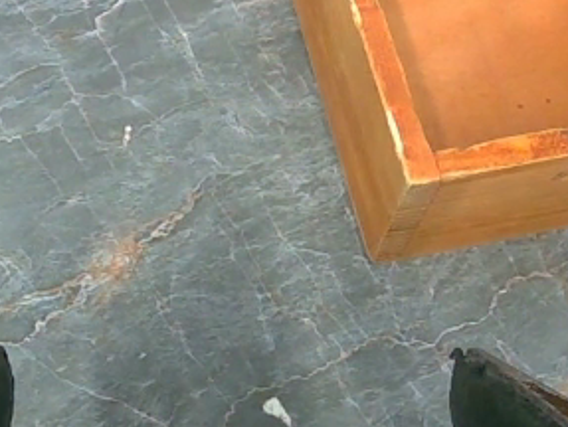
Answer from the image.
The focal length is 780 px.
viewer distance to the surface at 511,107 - 0.22 m.
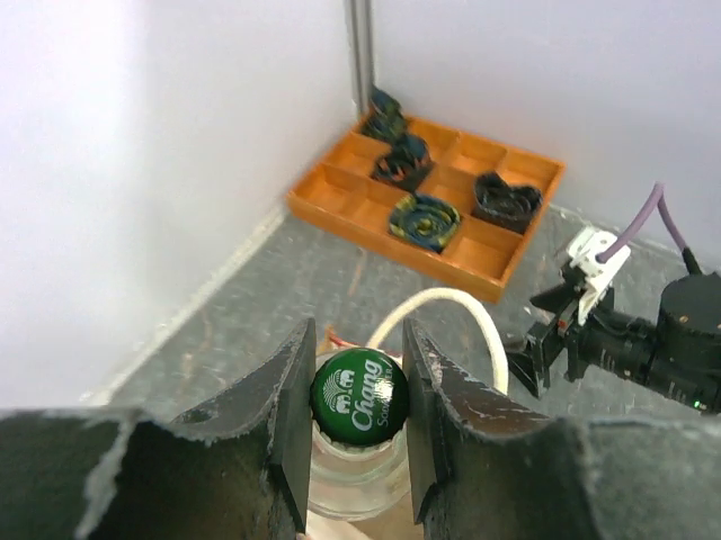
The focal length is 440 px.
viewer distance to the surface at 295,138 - 0.67 m.
